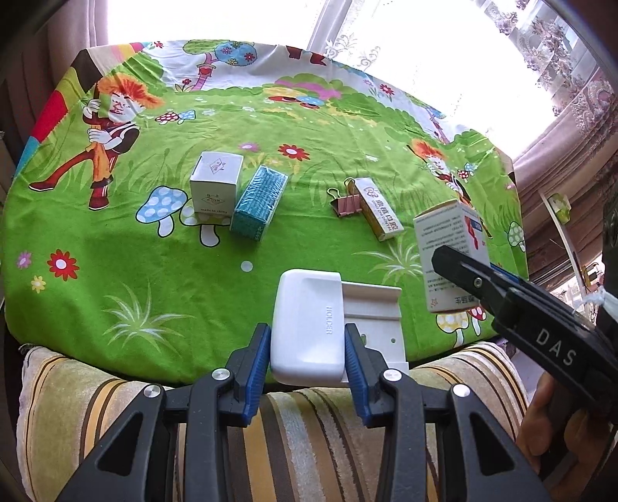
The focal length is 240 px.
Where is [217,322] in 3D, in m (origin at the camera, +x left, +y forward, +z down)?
(0.065, 0.167, 0.041)

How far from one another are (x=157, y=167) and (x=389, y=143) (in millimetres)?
383

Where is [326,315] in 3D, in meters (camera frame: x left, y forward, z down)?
(-0.011, 0.116, 0.024)

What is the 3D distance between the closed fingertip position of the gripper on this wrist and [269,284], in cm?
7.1

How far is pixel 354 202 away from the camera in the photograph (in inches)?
9.87

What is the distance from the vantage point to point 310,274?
0.126m

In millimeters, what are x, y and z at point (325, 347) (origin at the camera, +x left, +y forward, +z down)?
(-10, 107, 38)

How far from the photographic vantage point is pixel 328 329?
11.2 cm

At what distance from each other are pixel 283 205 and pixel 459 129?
1.930 feet

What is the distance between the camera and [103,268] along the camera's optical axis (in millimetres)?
150

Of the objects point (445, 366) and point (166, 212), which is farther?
point (166, 212)

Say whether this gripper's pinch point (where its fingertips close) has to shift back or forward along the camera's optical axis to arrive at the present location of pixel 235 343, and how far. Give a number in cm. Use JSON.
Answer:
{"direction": "forward", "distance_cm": 3.4}

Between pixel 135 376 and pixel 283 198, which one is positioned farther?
pixel 283 198

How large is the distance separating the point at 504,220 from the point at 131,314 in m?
0.620

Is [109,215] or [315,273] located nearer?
[315,273]

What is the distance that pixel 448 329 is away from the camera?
228mm

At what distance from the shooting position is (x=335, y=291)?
124mm

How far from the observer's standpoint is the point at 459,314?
0.242 meters

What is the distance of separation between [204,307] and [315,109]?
38.7 centimetres

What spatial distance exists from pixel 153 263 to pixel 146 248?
1.6 cm

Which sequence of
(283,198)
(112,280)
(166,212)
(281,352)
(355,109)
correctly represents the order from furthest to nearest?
(355,109)
(283,198)
(166,212)
(112,280)
(281,352)

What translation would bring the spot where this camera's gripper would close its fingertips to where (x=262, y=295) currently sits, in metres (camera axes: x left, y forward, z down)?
(0.033, 0.056, -0.013)

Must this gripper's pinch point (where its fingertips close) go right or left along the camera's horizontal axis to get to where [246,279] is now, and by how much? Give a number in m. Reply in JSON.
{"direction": "left", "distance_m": 0.046}

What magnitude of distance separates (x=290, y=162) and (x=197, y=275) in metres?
0.175

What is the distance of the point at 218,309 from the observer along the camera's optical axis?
0.560 feet

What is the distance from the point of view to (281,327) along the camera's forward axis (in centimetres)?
10.9

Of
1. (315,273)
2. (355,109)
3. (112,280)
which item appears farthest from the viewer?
(355,109)
